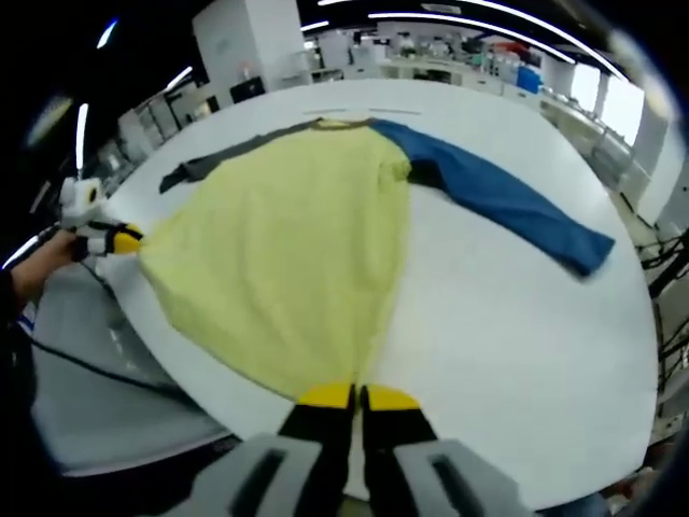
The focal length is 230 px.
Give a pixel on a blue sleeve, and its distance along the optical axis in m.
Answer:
(506, 210), 0.191 m

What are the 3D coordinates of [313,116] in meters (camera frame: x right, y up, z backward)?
(-0.092, 0.367, -0.420)

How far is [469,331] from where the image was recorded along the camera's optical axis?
139 millimetres

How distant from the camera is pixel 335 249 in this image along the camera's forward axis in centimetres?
16.9

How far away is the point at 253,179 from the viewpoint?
10.03 inches

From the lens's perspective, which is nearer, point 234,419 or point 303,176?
point 234,419

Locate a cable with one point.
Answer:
[97,372]

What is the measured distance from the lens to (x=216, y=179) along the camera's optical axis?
10.91 inches

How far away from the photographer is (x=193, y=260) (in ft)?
0.620

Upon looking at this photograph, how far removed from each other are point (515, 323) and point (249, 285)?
0.203 meters

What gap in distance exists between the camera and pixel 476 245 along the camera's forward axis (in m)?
0.170

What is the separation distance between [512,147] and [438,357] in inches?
15.78

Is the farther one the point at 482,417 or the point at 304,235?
the point at 304,235

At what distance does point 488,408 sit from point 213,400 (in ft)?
0.667

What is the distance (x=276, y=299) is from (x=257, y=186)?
15.0 centimetres

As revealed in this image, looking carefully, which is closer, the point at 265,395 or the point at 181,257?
the point at 265,395

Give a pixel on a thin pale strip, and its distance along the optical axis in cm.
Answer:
[392,110], 39.6 cm

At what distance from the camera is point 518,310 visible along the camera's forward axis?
13.7 centimetres

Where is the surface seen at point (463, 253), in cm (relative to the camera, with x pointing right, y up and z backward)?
(8.9, 1.8, -16.8)

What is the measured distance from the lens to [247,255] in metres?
0.175

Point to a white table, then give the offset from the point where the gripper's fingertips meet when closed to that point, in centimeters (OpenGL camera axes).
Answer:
(517, 323), offset (10.9, 2.0, -0.6)

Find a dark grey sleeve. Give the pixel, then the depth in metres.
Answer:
[210, 163], 0.352 metres
